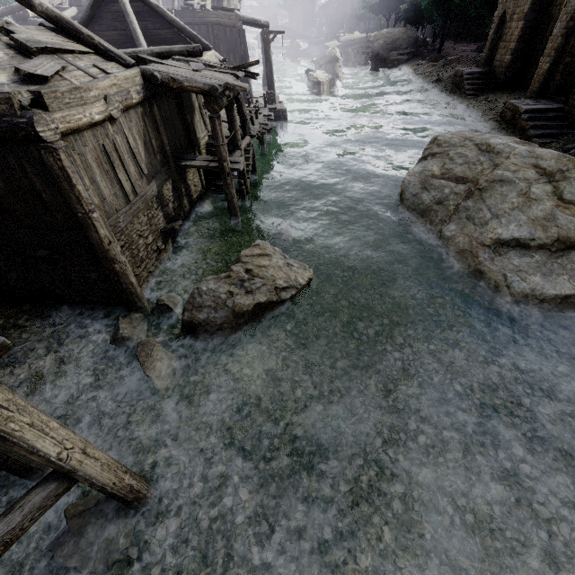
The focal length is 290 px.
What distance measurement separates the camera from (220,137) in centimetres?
1031

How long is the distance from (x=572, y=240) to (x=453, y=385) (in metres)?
5.42

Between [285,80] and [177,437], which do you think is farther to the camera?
[285,80]

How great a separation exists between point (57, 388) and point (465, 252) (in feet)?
40.6

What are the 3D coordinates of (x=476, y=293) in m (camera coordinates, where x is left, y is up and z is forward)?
(-6.01, -0.19, 9.14)

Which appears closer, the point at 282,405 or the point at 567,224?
the point at 282,405

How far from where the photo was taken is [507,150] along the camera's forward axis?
9.93m

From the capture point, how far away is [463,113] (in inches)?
889

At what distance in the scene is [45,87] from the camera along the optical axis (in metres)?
6.27

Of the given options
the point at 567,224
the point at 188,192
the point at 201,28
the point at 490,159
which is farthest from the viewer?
the point at 201,28

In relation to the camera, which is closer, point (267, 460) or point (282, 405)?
point (267, 460)

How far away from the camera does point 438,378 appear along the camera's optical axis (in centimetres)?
732

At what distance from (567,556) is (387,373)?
13.4 feet

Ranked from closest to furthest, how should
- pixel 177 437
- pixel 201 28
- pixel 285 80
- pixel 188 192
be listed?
pixel 177 437, pixel 188 192, pixel 201 28, pixel 285 80

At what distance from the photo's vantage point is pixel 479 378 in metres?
7.23

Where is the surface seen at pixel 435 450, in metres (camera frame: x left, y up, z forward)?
(-3.13, -3.46, 6.09)

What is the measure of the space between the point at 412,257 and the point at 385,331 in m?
4.02

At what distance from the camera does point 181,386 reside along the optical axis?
23.9ft

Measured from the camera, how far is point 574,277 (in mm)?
7770

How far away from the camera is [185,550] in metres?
5.05

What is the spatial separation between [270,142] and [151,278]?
52.2ft

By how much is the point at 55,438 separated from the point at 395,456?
19.6 ft

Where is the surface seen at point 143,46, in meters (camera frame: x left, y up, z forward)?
(6.77, 11.33, 13.50)
